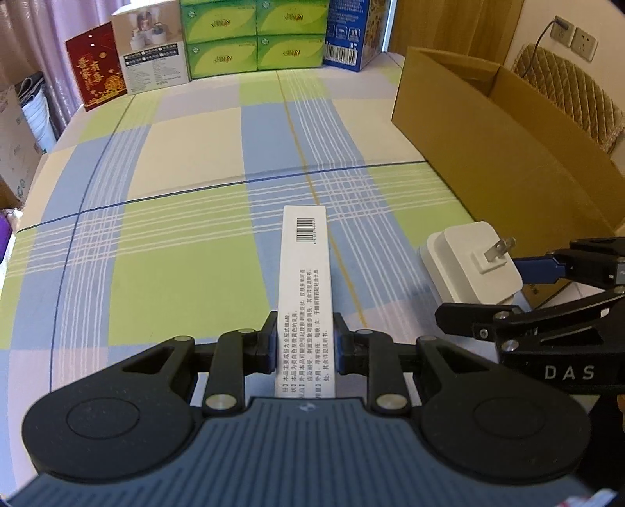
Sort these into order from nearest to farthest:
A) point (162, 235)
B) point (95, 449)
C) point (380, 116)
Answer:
point (95, 449)
point (162, 235)
point (380, 116)

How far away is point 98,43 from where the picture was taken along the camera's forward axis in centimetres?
31.9

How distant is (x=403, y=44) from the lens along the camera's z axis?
2.007 ft

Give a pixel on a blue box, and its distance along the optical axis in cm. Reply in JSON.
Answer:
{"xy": [347, 34], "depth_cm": 45.4}

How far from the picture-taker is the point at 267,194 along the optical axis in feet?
1.00

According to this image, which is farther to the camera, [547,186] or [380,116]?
[380,116]

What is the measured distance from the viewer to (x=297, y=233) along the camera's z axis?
6.29 inches

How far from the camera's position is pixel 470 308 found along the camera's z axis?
0.13 meters

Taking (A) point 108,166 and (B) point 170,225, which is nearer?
(B) point 170,225

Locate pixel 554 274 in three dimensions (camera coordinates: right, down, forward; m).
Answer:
(0.159, 0.017, 0.138)

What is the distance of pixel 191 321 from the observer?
0.22 metres

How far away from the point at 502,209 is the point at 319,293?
0.23m

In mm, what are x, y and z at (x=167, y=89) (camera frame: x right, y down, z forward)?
(-264, -302, 448)

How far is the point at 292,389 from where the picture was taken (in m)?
0.11

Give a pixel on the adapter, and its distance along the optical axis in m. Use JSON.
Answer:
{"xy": [474, 270], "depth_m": 0.147}

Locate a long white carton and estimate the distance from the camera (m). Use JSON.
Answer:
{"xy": [305, 280], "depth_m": 0.142}

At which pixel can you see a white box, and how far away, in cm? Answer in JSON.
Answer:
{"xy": [152, 57], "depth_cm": 39.3}

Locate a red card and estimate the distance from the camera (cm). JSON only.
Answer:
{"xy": [95, 63], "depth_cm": 34.6}

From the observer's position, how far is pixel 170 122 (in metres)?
0.38

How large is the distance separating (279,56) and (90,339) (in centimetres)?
54.5

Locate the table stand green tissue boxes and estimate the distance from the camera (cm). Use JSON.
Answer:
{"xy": [254, 34], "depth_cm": 41.9}

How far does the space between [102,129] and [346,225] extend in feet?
1.41

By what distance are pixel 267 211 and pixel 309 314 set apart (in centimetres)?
17.7
